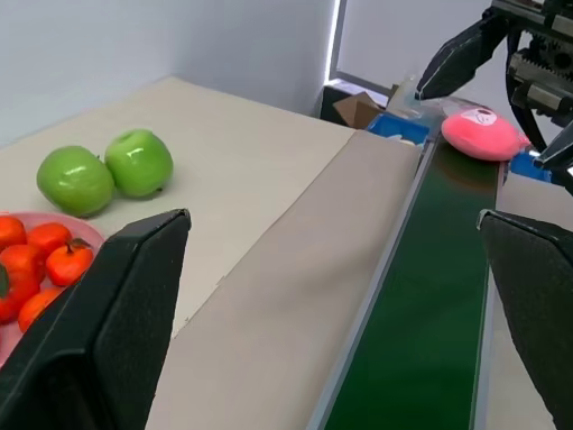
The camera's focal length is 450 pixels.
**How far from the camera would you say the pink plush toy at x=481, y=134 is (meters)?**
0.599 meters

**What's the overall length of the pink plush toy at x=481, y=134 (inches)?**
4.1 inches

